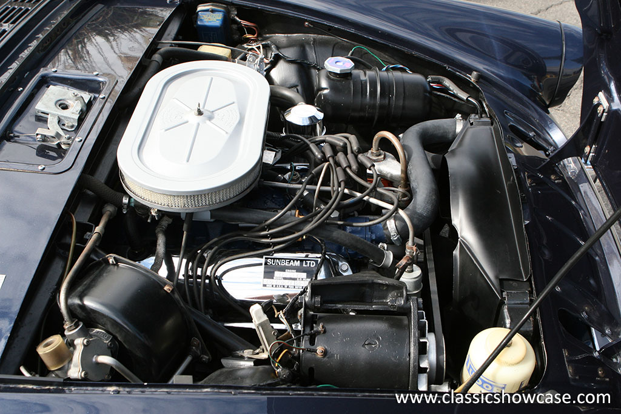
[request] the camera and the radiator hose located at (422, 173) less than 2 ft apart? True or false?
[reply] false
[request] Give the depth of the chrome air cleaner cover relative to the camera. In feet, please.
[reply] Its depth is about 4.3 ft.
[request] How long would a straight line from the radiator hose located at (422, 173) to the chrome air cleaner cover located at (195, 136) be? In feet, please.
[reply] ~1.4 ft
